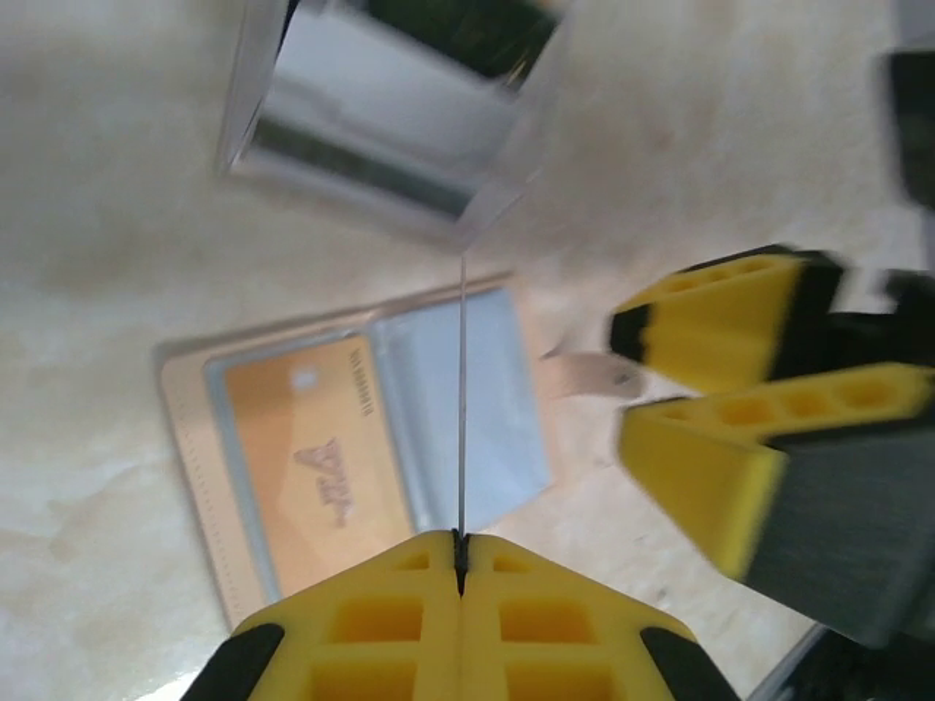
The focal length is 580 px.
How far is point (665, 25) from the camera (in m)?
0.341
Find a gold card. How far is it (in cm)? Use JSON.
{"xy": [319, 456], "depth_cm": 21.0}
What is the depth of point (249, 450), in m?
0.197
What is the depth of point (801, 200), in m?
0.426
